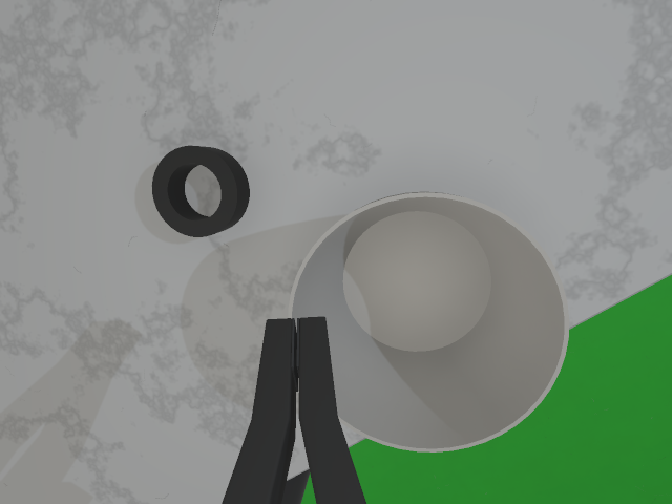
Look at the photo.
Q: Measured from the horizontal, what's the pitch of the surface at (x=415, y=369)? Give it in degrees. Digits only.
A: 74
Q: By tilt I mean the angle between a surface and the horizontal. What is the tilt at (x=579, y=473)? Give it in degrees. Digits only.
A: 0
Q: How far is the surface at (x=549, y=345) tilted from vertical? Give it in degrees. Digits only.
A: 3
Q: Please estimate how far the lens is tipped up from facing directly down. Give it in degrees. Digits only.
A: 15
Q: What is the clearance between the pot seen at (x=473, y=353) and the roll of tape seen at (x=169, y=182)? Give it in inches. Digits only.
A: 2.3
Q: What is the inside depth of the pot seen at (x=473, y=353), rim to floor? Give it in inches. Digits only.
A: 2.7
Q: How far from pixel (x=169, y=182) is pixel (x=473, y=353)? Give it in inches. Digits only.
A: 7.6
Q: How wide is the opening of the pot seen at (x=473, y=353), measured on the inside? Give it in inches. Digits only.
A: 4.3
